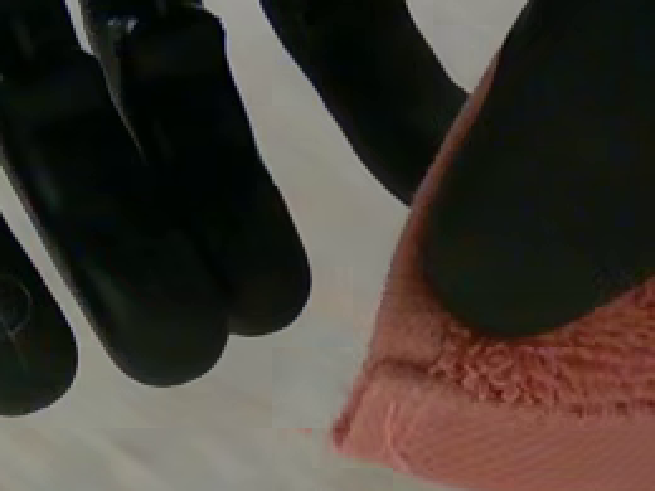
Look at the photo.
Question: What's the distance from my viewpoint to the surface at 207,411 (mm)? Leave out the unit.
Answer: 580

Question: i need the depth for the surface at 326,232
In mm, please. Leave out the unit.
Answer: 581

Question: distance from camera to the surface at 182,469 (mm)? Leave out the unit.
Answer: 578

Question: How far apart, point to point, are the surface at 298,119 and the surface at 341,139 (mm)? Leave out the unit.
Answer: 29

